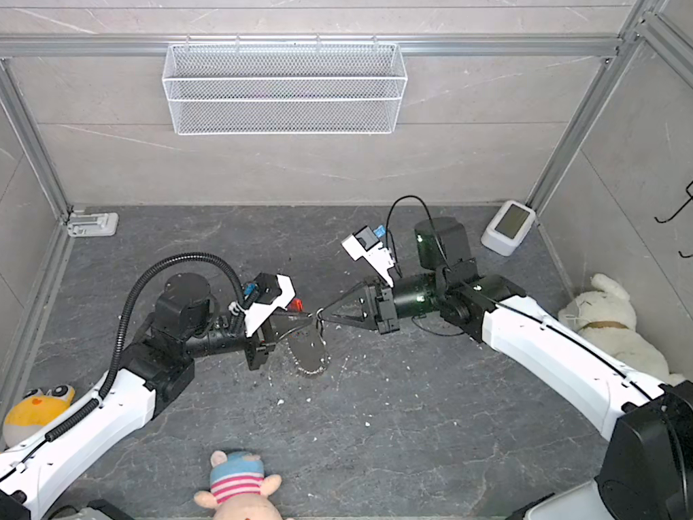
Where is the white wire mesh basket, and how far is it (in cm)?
(364, 96), 89.9 cm
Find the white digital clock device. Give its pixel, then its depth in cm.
(514, 220), 114.9 cm
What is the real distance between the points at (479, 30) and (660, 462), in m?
0.788
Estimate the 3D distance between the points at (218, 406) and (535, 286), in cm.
73.0
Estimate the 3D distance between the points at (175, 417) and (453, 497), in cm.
49.2
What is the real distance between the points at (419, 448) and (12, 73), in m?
1.059
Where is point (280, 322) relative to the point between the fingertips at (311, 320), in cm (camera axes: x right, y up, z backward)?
-4.5, 0.3, 4.5
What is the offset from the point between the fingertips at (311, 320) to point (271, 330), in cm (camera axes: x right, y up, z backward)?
-5.7, -0.6, 5.7
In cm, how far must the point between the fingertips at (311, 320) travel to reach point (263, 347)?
10.4
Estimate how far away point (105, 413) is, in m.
0.523
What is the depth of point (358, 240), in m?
0.697
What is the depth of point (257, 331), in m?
0.654
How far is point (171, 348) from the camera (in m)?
0.624
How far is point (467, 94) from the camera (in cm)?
104.5
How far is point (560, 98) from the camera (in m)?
1.049
